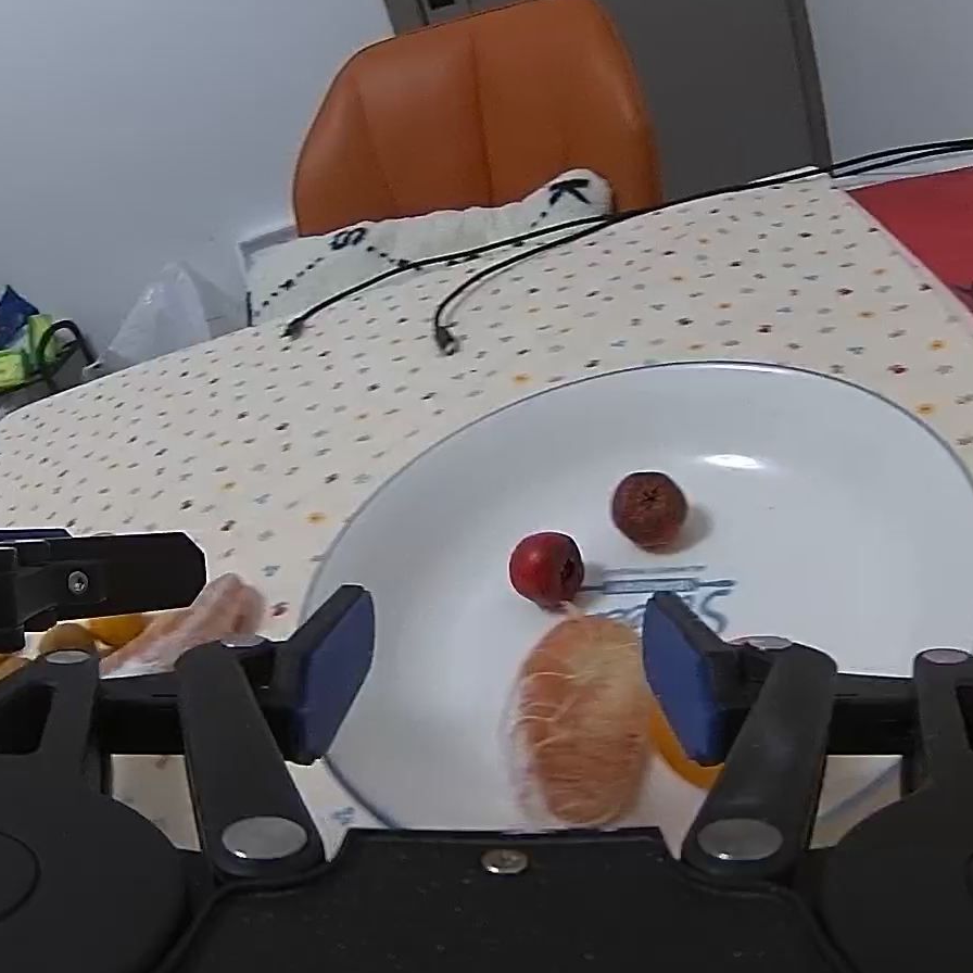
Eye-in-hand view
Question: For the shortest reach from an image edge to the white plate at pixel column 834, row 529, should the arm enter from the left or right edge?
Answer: right

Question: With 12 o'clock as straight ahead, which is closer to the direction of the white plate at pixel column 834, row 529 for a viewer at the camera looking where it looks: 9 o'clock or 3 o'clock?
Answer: 3 o'clock

